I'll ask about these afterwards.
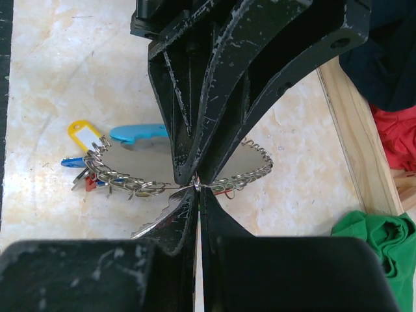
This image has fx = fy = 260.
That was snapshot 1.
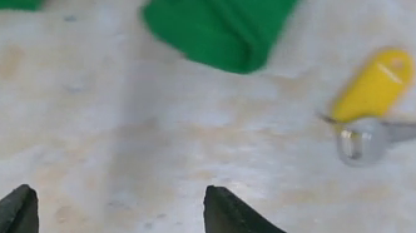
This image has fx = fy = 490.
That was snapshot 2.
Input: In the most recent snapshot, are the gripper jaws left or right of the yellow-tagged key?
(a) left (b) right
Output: a
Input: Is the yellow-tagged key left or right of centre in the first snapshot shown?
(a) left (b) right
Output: a
